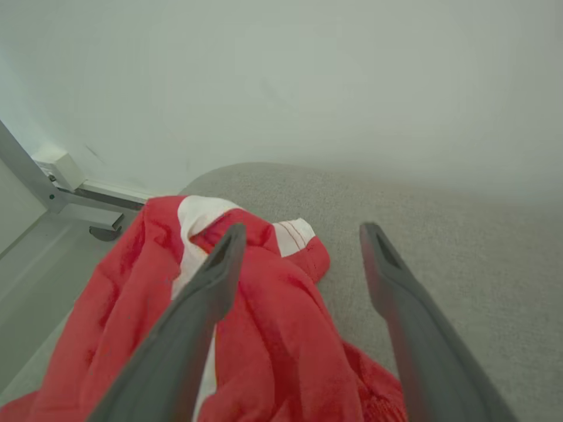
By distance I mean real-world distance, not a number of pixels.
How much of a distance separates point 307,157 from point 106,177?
0.492m

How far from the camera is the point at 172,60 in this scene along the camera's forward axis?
415 millimetres

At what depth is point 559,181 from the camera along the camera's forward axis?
0.321 meters

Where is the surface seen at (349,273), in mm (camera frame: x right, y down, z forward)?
(48, 43, 192)

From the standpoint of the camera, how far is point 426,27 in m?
0.282

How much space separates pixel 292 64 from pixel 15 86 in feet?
1.932

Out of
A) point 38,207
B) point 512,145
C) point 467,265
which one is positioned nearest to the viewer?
point 467,265

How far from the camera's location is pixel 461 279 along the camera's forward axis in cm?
18.1

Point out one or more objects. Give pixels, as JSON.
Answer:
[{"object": "garment", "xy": [122, 298]}]

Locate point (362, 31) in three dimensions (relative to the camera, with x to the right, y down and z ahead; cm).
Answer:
(8.9, -19.7, 30.6)

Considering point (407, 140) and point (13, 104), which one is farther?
point (13, 104)

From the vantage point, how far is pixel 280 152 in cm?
45.1

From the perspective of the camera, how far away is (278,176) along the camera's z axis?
0.957 ft

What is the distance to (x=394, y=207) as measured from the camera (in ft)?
0.791

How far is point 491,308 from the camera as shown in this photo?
16.4 centimetres

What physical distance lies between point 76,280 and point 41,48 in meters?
0.468

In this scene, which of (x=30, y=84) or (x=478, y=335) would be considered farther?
(x=30, y=84)

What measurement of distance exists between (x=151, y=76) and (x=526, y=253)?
0.517 meters
